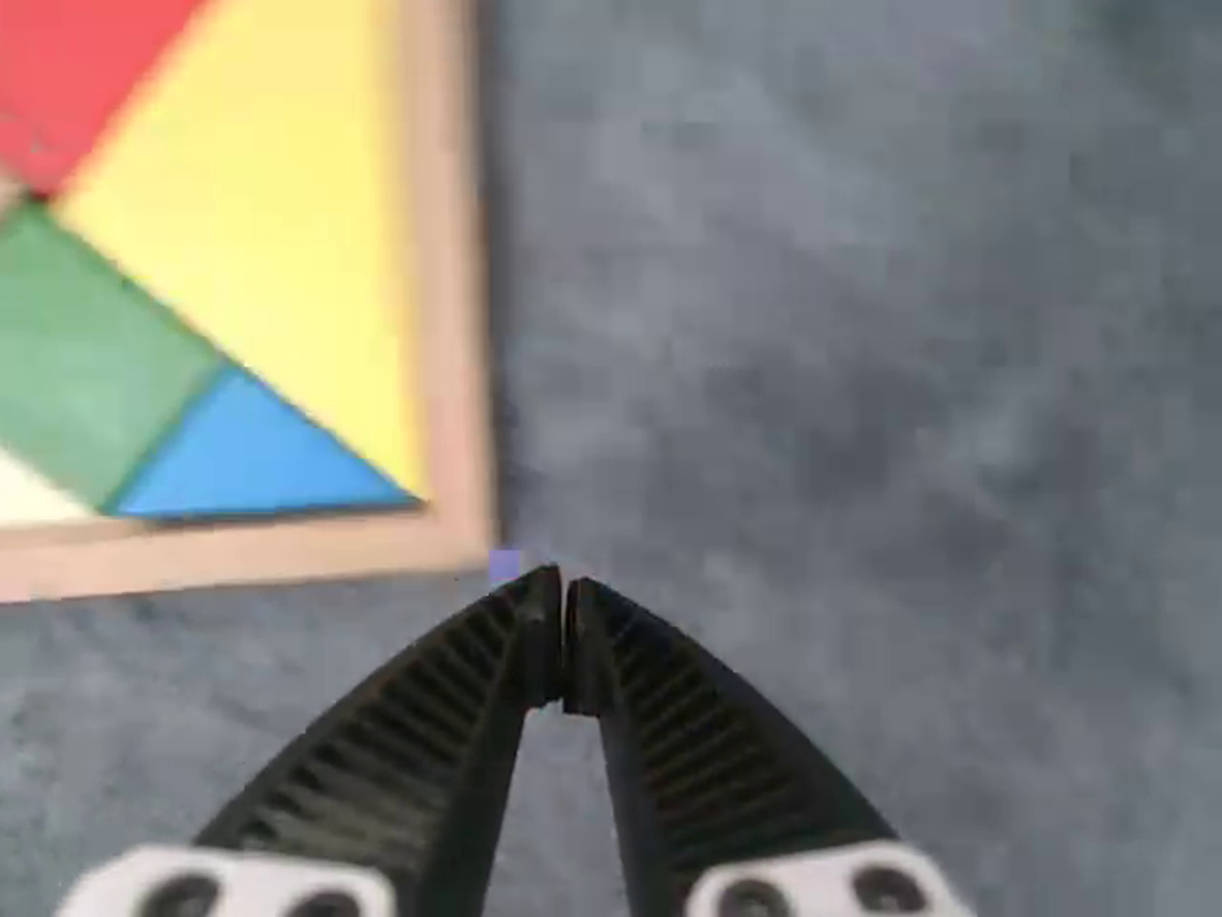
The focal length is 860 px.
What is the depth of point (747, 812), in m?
0.083
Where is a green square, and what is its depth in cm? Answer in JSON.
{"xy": [100, 363], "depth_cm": 12.9}
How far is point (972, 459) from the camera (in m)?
0.150
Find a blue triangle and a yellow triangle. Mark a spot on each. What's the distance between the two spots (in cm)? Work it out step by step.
Blue triangle: at (243, 453), depth ≈ 13.7 cm
Yellow triangle: at (239, 190), depth ≈ 12.4 cm
Offset in the image plane ≈ 3.8 cm
Depth offset = 13.7 − 12.4 = 1.3 cm
Straight-line distance = √(offset in the image plane² + depth offset²) = √(3.8² + 1.3²) = 4.0 cm
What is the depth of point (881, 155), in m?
0.135
